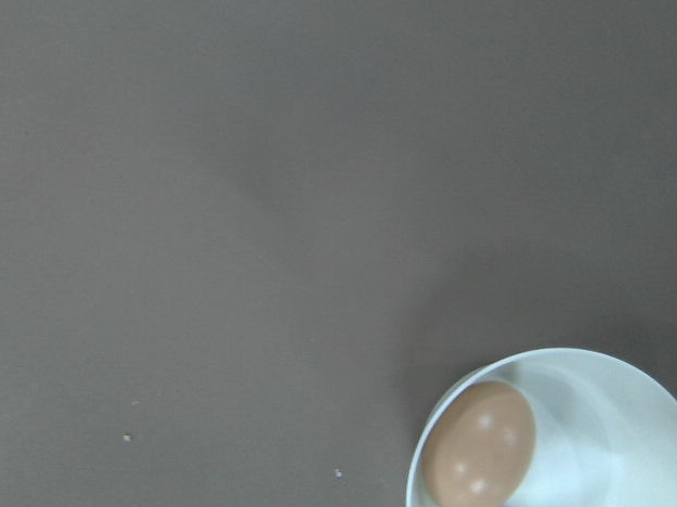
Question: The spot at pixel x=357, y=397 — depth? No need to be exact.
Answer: Estimated at 9 in.

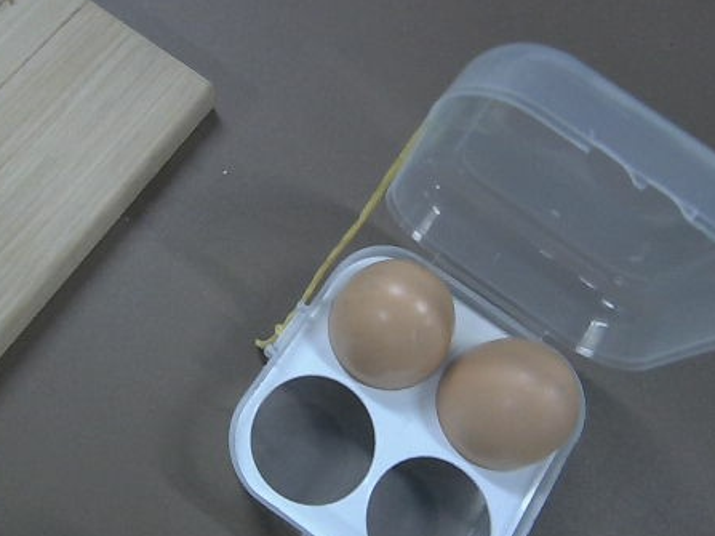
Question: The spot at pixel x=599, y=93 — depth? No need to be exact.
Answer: Estimated at 7 in.

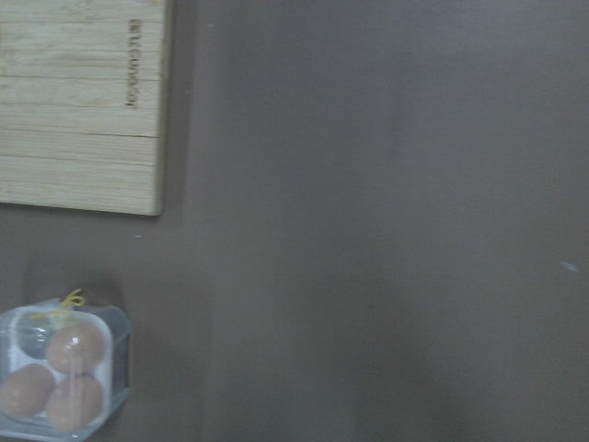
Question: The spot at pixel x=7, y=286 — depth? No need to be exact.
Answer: Estimated at 16 in.

